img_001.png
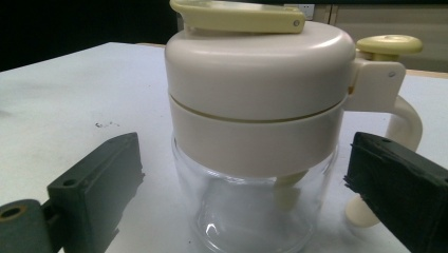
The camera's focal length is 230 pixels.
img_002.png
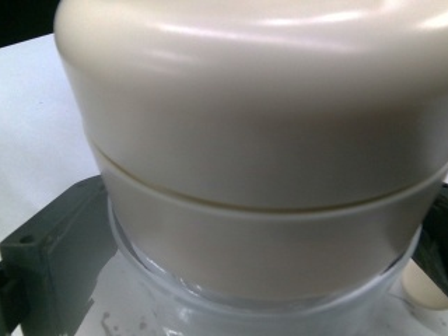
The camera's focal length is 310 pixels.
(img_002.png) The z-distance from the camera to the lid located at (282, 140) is 43 millimeters.
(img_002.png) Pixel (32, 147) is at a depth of 215 millimeters.
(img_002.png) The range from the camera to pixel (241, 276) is 63 millimeters.
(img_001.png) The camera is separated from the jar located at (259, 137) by 81 millimeters.
